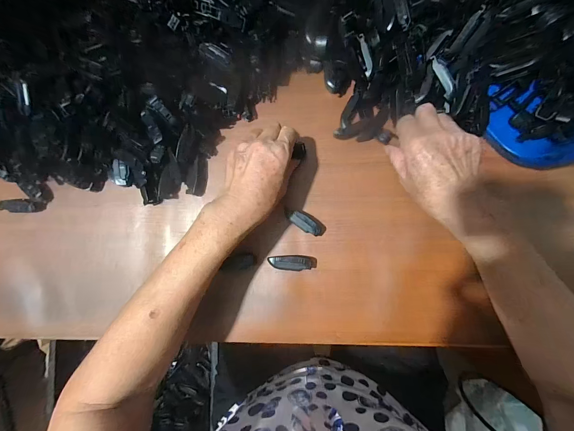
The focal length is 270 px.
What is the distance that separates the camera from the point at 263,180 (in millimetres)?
274

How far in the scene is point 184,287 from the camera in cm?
25.1

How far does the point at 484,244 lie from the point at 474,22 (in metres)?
0.248

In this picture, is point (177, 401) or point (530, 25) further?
point (177, 401)

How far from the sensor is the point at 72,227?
37.5 cm

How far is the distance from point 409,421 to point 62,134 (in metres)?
0.590

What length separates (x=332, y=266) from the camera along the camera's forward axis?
1.136 ft

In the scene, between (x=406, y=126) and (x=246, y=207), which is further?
(x=406, y=126)

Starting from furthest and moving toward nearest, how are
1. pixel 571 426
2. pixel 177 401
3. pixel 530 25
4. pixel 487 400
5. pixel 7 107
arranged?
1. pixel 177 401
2. pixel 487 400
3. pixel 7 107
4. pixel 530 25
5. pixel 571 426

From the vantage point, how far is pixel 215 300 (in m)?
0.354

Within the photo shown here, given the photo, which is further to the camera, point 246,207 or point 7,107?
point 7,107

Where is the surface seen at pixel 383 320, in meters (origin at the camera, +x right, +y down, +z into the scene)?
(0.125, 0.135, 0.343)

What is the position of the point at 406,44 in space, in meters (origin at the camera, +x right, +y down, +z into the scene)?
(0.142, -0.202, 0.314)

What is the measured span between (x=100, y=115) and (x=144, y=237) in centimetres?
16.1

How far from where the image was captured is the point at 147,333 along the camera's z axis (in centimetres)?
23.7

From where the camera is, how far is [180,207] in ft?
1.201

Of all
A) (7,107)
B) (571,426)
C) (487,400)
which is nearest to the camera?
(571,426)

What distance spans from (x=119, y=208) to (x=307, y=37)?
343mm

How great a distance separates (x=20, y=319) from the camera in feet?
1.226

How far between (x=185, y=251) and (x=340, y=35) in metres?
0.321

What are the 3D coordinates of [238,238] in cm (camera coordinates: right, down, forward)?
(-4.9, 2.3, 26.8)

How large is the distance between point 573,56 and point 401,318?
34.2 cm

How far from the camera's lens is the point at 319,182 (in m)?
0.356
